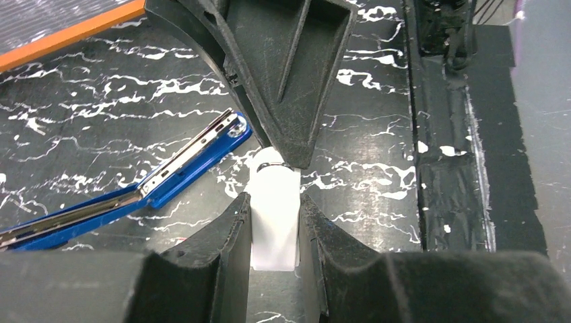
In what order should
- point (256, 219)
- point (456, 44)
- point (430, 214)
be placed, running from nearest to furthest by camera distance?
point (256, 219)
point (430, 214)
point (456, 44)

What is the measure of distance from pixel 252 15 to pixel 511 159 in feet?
1.110

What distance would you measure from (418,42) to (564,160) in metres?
0.214

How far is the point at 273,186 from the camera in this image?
4.76 inches

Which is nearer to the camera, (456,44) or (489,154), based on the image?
(489,154)

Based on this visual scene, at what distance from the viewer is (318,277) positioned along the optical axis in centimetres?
6.4

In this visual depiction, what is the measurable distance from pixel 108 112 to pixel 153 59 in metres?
0.095

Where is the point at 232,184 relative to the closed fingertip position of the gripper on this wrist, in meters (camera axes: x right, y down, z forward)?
(-0.053, 0.005, 0.189)

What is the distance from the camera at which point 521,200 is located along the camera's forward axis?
0.310 meters

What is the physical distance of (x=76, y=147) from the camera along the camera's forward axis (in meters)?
0.368

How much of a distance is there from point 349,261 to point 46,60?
525 mm

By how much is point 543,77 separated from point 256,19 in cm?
40.0

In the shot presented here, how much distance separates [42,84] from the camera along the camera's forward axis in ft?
1.319

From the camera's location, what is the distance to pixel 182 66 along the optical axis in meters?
0.395

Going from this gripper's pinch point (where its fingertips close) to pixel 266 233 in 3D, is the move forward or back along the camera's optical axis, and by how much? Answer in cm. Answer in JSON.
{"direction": "back", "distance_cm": 2.2}

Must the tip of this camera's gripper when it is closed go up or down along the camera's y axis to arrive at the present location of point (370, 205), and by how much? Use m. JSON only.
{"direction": "down", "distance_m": 0.028}

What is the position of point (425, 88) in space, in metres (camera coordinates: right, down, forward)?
(0.180, -0.094, 0.360)

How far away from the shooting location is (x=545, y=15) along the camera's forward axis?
1.247ft

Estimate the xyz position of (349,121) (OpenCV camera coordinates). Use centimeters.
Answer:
(8.3, -5.2, 35.3)

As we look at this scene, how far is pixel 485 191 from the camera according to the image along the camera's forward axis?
0.315m

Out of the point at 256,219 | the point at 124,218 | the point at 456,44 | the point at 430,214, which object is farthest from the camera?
the point at 456,44

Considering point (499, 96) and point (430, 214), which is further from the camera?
point (499, 96)

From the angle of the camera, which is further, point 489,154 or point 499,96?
point 499,96

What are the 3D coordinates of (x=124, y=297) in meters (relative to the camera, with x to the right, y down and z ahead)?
(-0.017, 0.015, 0.032)

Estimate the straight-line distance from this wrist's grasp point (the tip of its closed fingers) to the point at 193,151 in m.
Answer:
0.199

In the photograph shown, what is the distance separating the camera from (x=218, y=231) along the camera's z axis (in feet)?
0.303

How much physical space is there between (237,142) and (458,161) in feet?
0.838
